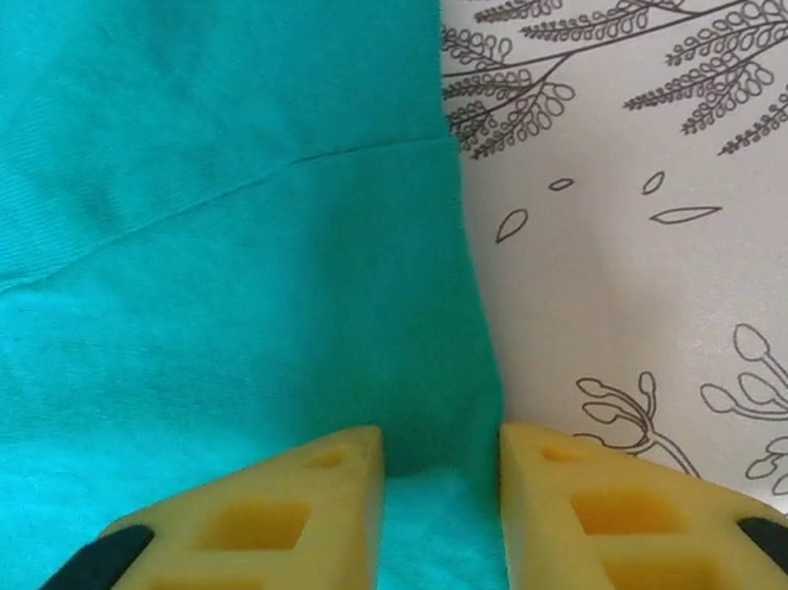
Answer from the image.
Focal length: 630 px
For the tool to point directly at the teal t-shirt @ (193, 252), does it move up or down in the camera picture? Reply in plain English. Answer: Nudge it up.
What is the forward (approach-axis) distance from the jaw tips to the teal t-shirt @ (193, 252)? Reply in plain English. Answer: Roughly 1.3 centimeters.
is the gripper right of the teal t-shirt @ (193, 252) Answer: Yep
